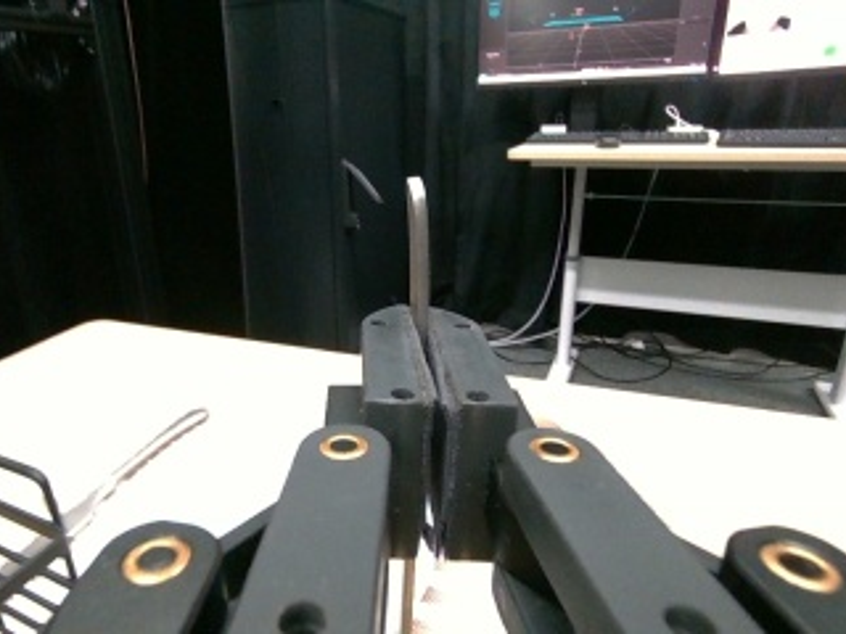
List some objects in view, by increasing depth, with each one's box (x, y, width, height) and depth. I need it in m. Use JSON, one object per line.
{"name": "black keyboard", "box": [529, 129, 182, 19], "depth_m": 1.334}
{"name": "black metal cabinet", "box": [225, 0, 182, 349], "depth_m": 1.484}
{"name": "computer monitor", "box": [479, 0, 240, 85], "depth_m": 1.609}

